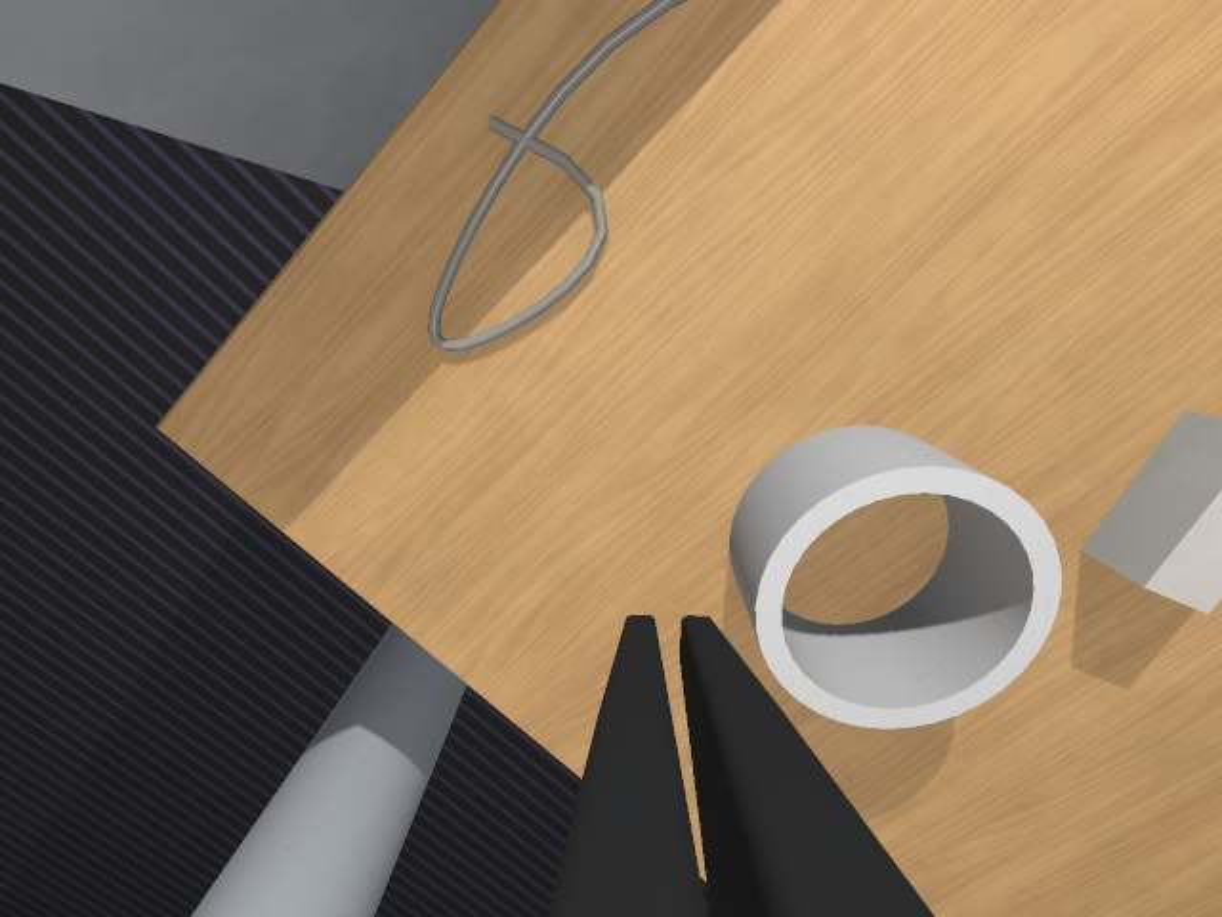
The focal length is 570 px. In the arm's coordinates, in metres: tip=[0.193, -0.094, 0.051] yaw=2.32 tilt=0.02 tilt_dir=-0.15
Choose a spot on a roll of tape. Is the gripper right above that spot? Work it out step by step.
Roll of tape: pixel (932, 631)
Going straight down, the gripper lands at: (649, 470)
Gap right in the picture ≈ 0.105 m
Gap up in the picture ≈ -0.054 m
Picture right, in the arm's axes = (cos(yaw), sin(yaw)) = (cos(2.32), sin(2.32)) = (-0.681, 0.732)
Picture up, in the arm's axes = (-sin(yaw), cos(yaw)) = (-0.732, -0.681)
Move = gap right × picture right + gap up × picture up = 0.105 × (-0.681, 0.732) + (-0.054) × (-0.732, -0.681) = (-0.032, 0.114) m
Goal = tip + move = (0.193, -0.094) + (-0.032, 0.114) = (0.161, 0.020) m
Length of the move = √((-0.032)² + 0.114²) = 0.118 m
Lined up (within 0.02 m)? 0.118 ≥ 0.02, so no
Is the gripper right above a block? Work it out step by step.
Block: pixel (1171, 518)
Going straight down, the gripper lands at: (649, 470)
Gap right in the picture ≈ 0.176 m
Gap up in the picture ≈ -0.008 m
Picture right, in the arm's axes = (cos(yaw), sin(yaw)) = (cos(2.32), sin(2.32)) = (-0.681, 0.732)
Picture up, in the arm's axes = (-sin(yaw), cos(yaw)) = (-0.732, -0.681)
Move = gap right × picture right + gap up × picture up = 0.176 × (-0.681, 0.732) + (-0.008) × (-0.732, -0.681) = (-0.114, 0.134) m
Goal = tip + move = (0.193, -0.094) + (-0.114, 0.134) = (0.079, 0.040) m
Length of the move = √((-0.114)² + 0.134²) = 0.176 m
Lined up (within 0.02 m)? 0.176 ≥ 0.02, so no
